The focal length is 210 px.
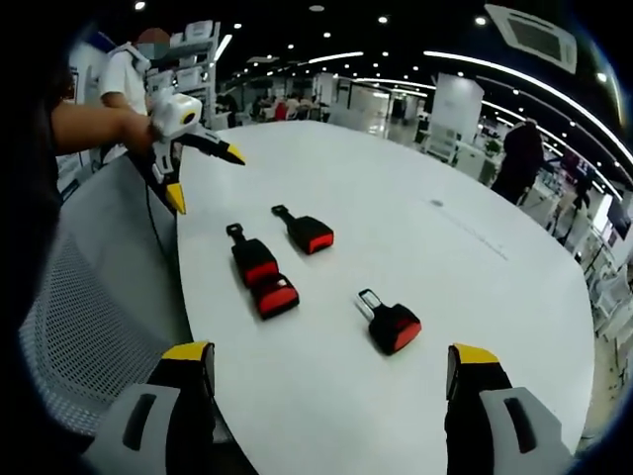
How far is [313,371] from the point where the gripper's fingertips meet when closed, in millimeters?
101

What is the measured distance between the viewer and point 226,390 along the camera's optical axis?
0.162 metres

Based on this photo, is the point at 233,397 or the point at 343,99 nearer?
the point at 233,397

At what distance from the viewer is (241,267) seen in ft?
0.848

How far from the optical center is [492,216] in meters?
0.553

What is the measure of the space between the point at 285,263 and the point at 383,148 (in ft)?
3.157

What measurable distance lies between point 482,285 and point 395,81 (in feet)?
21.227

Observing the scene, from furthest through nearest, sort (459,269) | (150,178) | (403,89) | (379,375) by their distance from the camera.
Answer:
1. (403,89)
2. (459,269)
3. (150,178)
4. (379,375)

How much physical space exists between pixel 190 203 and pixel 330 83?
626.3 centimetres

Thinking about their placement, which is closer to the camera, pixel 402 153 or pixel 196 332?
pixel 196 332

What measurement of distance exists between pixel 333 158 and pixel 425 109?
17.908ft

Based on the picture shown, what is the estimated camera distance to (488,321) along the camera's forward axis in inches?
9.85

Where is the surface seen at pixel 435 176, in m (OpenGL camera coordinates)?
(0.470, 0.285, -0.754)

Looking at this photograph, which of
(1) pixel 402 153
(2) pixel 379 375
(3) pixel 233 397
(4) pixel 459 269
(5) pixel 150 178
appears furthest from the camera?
(1) pixel 402 153

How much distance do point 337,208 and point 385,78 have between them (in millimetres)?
6482

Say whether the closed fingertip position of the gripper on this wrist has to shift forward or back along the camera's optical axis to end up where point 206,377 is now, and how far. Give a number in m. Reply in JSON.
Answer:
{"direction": "back", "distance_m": 0.052}

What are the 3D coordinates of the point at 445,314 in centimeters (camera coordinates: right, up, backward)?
(18.2, -10.2, -26.2)

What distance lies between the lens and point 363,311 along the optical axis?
260 millimetres

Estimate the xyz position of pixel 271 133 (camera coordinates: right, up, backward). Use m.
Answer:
(-0.318, 0.693, -1.145)

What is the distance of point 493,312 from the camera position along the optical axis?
26.3 centimetres

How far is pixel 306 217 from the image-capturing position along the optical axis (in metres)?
0.366

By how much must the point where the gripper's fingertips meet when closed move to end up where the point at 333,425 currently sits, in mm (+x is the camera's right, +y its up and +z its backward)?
(7, -114, -24)

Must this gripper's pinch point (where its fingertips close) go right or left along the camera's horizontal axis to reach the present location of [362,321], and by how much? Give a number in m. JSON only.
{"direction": "right", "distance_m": 0.046}

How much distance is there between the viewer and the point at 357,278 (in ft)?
0.992

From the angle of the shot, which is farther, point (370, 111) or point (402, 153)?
point (370, 111)

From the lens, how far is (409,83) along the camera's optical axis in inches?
164.50

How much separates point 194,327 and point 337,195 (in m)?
0.418
